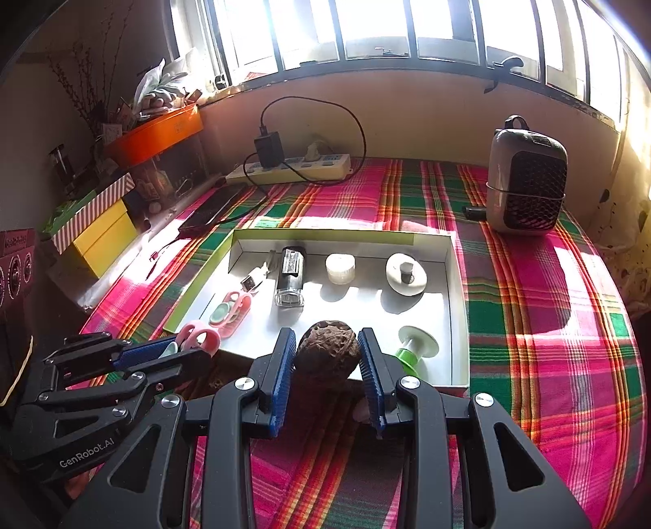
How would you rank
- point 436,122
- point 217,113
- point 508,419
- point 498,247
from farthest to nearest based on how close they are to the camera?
point 217,113, point 436,122, point 498,247, point 508,419

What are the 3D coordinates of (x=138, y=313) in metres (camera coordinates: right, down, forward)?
(-0.242, 0.053, 0.258)

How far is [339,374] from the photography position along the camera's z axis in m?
0.10

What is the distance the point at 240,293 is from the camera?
0.734 feet

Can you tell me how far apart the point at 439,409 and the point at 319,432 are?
0.11 metres

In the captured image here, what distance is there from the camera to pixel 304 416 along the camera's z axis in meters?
0.16

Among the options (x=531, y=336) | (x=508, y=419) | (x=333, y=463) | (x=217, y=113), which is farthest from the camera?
(x=217, y=113)

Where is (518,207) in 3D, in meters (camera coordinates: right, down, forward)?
(0.226, -0.076, 0.217)

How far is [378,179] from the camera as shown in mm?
404

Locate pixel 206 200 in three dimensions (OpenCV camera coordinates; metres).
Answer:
(-0.230, -0.144, 0.441)

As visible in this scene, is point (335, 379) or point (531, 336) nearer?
point (335, 379)

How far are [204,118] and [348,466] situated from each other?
72.8 centimetres

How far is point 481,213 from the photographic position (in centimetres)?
28.4

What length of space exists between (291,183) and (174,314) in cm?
32.9

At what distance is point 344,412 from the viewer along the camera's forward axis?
0.15 m

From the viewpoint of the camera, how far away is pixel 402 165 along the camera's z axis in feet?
1.45

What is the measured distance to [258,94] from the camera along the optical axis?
44.5 centimetres

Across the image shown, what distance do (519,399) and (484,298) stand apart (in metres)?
0.10

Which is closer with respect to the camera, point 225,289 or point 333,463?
point 333,463

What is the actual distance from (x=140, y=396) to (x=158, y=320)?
0.19m

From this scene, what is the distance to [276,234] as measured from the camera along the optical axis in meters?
0.27

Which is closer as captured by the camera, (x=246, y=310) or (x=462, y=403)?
(x=462, y=403)

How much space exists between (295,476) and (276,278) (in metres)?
0.19
